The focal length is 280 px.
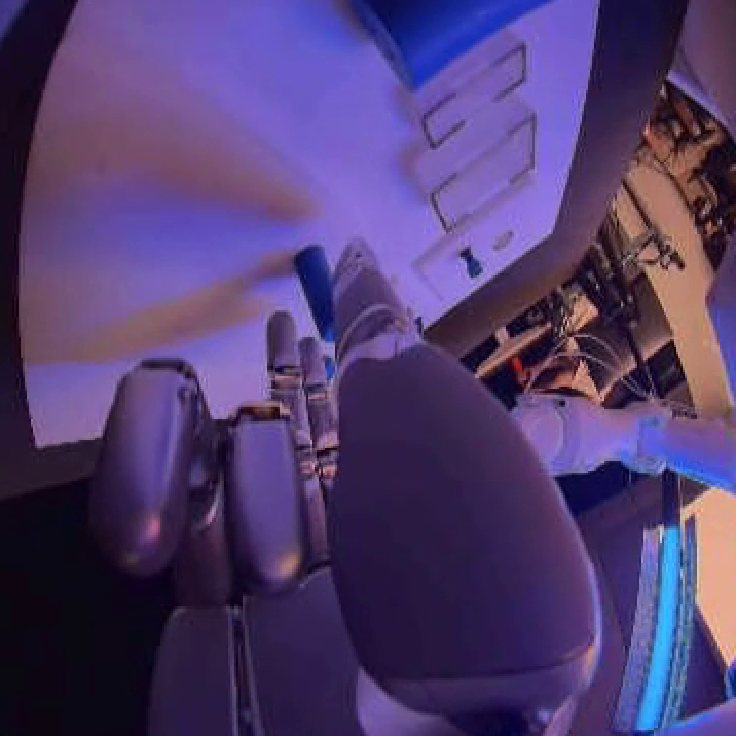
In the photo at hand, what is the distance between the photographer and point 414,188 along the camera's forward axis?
5.65 inches

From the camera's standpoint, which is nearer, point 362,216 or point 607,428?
point 362,216

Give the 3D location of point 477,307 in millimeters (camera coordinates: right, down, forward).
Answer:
(176, -80, 423)

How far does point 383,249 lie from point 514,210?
0.128 metres

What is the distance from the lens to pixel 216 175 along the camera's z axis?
8.6 centimetres

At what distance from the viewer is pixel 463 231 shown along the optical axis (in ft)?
0.636

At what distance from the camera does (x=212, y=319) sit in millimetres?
142

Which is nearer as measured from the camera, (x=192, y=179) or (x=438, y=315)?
(x=192, y=179)

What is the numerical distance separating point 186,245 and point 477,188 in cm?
15.0

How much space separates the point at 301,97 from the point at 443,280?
0.203 m

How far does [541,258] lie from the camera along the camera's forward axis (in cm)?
36.3

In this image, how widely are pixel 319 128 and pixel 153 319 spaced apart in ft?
0.343

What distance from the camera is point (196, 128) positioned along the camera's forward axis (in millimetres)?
69

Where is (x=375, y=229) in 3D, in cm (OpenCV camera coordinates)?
(0.4, -6.6, 15.9)

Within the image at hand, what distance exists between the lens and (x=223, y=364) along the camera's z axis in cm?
18.2

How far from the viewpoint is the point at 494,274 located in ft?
1.052

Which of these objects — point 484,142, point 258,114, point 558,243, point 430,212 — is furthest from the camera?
point 558,243

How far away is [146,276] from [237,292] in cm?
4.9

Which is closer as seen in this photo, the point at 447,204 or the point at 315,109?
the point at 315,109

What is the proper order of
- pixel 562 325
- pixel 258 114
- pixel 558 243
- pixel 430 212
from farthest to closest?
pixel 562 325 > pixel 558 243 > pixel 430 212 > pixel 258 114

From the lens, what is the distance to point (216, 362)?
0.574 feet

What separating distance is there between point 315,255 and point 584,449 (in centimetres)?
48.9

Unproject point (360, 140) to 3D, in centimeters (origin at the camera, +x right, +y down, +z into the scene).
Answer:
(-0.4, -7.9, 10.6)
